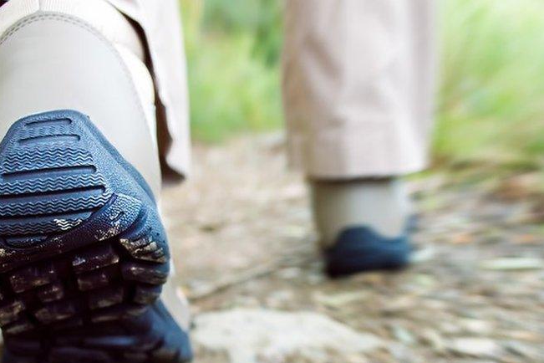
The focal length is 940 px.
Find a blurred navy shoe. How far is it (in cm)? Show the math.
Position in the image: (363, 224)
Edge pixels: (311, 193), (409, 252)
Apparent span = sqrt((409 - 311)^2 + (252 - 193)^2) = 114 px
Actual span: about 9.0 cm
Depth = focal length * actual span / apparent span = 940 * 9.0 / 114 = 74.2 cm
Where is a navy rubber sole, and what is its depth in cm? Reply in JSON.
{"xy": [67, 256], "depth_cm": 47.9}
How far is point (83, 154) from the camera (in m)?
0.476
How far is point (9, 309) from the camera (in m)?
0.496
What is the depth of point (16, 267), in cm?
47.9
